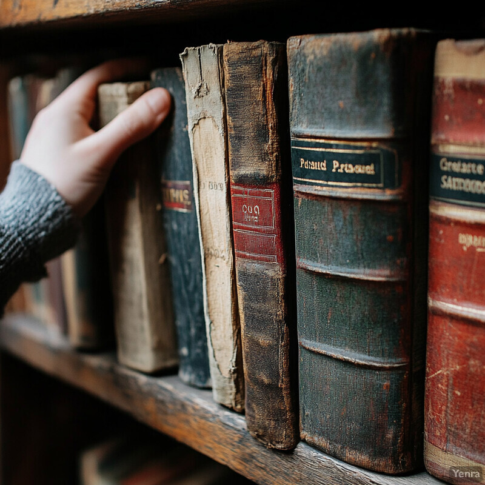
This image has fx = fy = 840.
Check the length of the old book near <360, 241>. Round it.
23 centimetres
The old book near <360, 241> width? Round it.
7 centimetres
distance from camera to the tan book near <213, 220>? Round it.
51 centimetres
